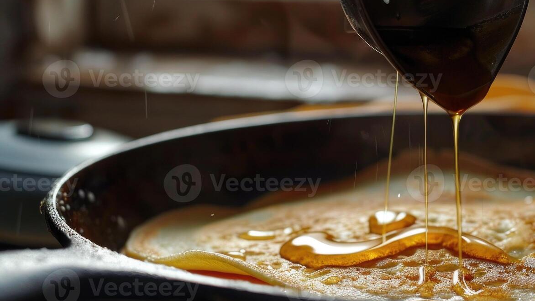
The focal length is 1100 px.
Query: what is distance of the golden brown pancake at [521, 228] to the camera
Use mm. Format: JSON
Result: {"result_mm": 380}
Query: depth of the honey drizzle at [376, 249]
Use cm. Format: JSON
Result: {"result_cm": 35.7}
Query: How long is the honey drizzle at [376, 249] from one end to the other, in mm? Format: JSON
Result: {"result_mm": 78}
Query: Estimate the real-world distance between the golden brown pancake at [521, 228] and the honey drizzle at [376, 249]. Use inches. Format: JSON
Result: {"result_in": 2.2}
